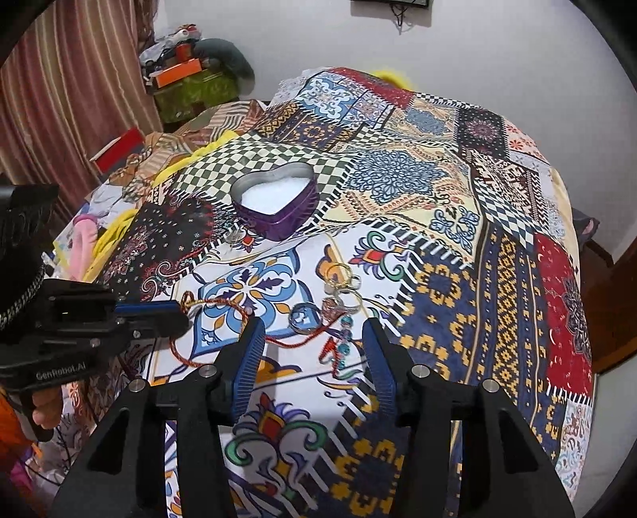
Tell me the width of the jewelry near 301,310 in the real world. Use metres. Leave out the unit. 0.021
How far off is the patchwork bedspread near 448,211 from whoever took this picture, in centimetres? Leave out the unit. 20.7
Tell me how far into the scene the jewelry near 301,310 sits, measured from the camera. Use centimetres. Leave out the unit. 16.1
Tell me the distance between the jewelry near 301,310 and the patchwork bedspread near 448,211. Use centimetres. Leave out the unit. 16.7
